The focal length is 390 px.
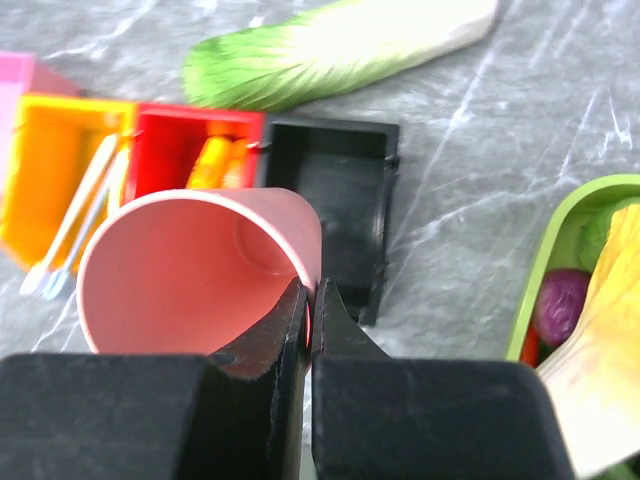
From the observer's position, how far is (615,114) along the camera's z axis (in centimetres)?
38.5

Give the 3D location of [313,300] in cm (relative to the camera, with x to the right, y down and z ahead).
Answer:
(-0.4, 2.0, 12.3)

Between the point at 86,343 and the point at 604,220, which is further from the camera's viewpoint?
the point at 86,343

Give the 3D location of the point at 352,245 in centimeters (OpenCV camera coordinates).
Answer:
(2.6, 0.8, 40.3)

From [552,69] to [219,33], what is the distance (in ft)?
1.168

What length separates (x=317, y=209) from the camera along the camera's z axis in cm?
40.9

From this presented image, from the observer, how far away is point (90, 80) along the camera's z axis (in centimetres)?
45.1

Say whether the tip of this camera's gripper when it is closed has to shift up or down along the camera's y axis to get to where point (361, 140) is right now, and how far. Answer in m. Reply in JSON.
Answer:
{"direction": "up", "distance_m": 0.107}

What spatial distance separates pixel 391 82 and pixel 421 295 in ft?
0.733

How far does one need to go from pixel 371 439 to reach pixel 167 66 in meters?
0.497

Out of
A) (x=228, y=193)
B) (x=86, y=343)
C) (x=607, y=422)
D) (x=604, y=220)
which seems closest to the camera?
(x=228, y=193)

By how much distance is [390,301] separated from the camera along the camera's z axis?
0.399 meters

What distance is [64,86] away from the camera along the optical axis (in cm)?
43.0

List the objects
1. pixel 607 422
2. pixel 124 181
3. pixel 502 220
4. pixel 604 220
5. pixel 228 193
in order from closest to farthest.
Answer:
pixel 228 193
pixel 607 422
pixel 604 220
pixel 124 181
pixel 502 220

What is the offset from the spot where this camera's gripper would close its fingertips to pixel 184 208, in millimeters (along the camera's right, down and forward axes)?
(-56, -31, 18)

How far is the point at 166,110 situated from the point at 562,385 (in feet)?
1.278

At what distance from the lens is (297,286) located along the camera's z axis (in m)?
0.128

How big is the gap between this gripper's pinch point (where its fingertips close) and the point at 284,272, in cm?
9.9

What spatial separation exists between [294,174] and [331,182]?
40 millimetres

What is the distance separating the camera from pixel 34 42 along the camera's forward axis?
1.516 ft

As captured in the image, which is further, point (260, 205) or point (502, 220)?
point (502, 220)

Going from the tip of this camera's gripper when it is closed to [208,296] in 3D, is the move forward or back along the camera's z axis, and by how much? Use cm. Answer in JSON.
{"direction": "forward", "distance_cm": 5.1}

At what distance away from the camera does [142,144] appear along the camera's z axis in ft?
1.181

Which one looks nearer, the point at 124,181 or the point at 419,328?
the point at 124,181

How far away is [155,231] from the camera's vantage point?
16.2cm

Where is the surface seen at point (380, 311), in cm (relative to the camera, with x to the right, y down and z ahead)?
(5.4, 7.5, 39.9)

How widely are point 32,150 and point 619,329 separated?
51.5 cm
